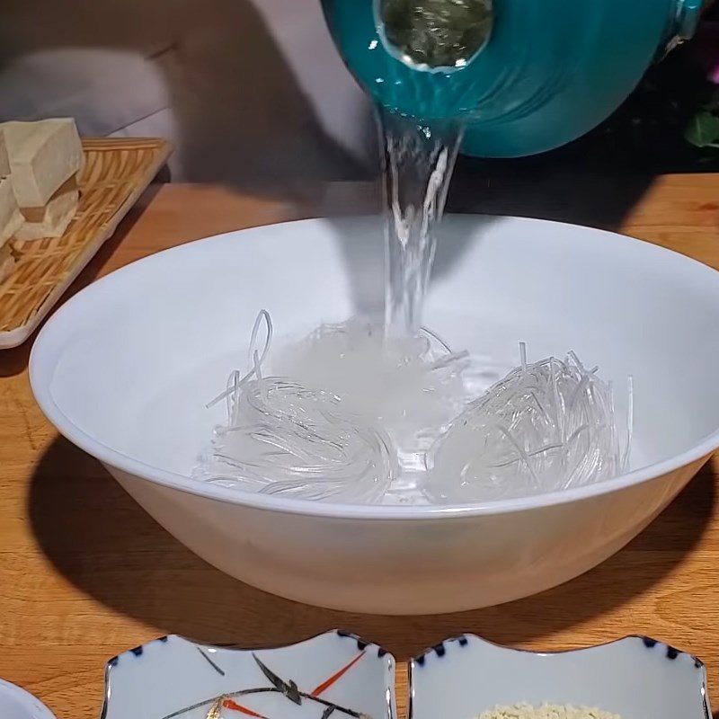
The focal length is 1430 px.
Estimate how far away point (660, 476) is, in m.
0.446
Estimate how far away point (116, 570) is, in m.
0.504
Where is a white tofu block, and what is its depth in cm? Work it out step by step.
Location: (50, 215)
Edge pixels: (18, 239), (78, 191)
Size in pixels = sqrt((78 - 18)^2 + (239 - 191)^2) = 77 px
True size: about 3.7 cm
Depth = focal length * true size / size in pixels = 1430 * 3.7 / 77 = 68.7 cm
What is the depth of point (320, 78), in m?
0.786
